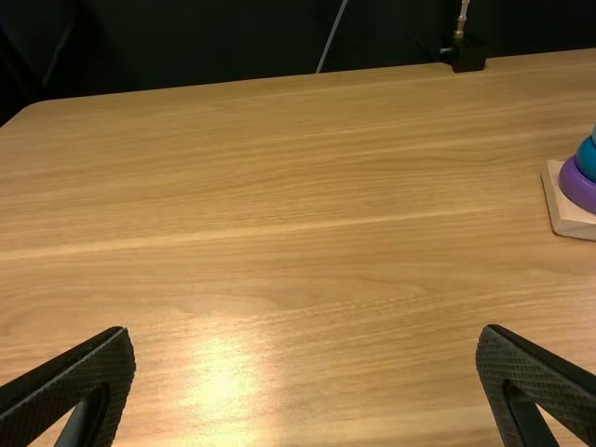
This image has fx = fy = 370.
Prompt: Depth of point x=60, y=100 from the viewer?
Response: 57 centimeters

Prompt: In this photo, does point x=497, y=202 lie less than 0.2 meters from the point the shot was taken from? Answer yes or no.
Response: no

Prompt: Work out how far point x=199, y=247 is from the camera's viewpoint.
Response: 30 centimeters

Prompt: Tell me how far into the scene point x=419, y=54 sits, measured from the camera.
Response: 64 centimeters

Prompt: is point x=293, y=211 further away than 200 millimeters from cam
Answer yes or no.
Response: yes

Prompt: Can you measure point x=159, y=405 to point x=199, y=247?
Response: 13 centimeters

